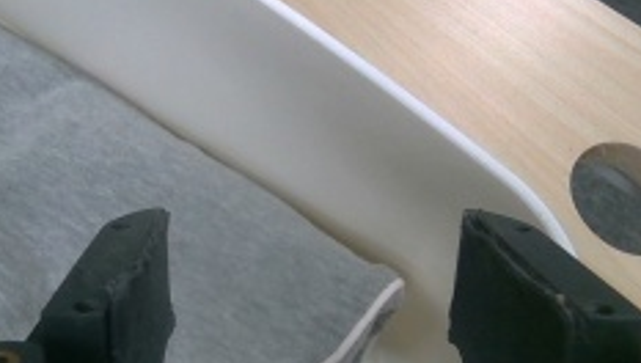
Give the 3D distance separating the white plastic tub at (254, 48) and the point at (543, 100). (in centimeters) It comes to 15.6 cm.
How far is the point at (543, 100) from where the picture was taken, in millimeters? That's 267 mm.
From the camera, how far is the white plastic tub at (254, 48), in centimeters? About 15.7 cm from the camera.
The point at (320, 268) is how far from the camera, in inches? Around 6.6 in.
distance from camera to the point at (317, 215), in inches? Estimated at 7.3 in.
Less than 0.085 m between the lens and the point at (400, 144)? Nope
